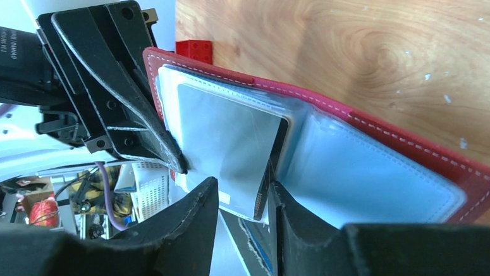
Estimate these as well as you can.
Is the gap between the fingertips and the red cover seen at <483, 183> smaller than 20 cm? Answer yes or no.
Yes.
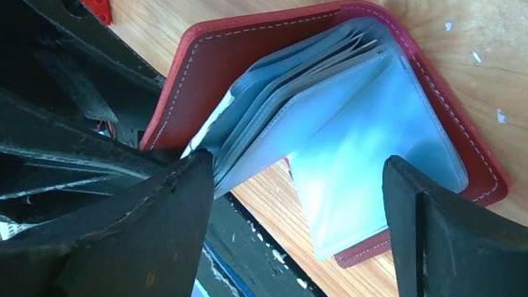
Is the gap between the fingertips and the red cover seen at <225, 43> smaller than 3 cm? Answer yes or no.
No.
